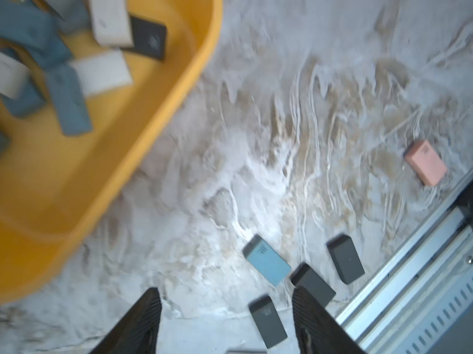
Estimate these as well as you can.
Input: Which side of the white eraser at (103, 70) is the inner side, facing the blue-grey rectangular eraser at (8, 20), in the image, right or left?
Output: Left
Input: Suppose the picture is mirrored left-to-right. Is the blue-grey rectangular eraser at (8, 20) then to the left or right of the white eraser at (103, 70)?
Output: Right
